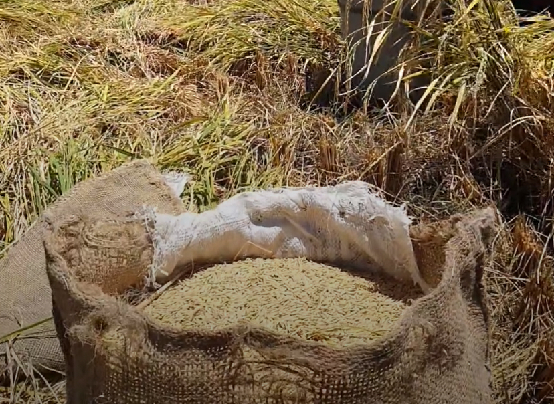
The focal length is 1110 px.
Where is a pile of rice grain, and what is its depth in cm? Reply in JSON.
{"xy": [287, 300], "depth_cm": 138.6}
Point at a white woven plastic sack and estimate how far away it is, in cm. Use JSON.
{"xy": [291, 231], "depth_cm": 152.3}
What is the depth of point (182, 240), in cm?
147.4
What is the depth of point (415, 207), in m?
1.699
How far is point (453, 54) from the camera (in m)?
1.800
